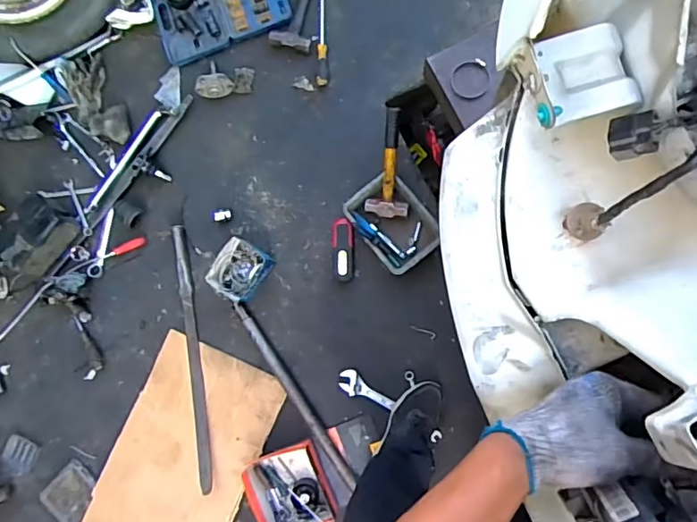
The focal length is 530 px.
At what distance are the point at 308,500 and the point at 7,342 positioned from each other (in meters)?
1.031

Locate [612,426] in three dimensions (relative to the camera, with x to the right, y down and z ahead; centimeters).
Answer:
(21.7, 13.6, 43.3)

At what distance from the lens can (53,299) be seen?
58.20 inches

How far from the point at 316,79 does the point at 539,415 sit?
127.1 centimetres

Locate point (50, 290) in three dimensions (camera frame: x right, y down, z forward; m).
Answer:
(-0.837, 0.084, 1.483)

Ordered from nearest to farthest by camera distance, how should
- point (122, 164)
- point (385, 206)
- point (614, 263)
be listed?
point (614, 263), point (385, 206), point (122, 164)

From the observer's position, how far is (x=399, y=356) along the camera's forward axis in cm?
145.0

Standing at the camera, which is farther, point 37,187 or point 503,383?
point 37,187

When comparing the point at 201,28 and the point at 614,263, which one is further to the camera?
the point at 201,28

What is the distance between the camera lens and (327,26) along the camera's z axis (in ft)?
5.041

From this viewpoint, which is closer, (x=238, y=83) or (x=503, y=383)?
(x=503, y=383)

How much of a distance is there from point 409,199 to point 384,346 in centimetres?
40.9

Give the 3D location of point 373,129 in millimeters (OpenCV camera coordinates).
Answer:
(74, -381, 1525)

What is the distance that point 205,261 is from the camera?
4.978 feet

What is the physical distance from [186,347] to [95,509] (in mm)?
541

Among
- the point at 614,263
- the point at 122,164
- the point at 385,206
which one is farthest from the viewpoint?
the point at 122,164

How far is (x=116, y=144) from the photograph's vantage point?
158.7cm

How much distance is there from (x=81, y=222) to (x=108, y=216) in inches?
2.89

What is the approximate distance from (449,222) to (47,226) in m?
1.291

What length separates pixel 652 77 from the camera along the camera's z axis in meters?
0.417

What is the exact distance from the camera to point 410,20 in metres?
1.517

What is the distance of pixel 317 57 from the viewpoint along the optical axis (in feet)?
5.002

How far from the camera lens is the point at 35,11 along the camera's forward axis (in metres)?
1.476
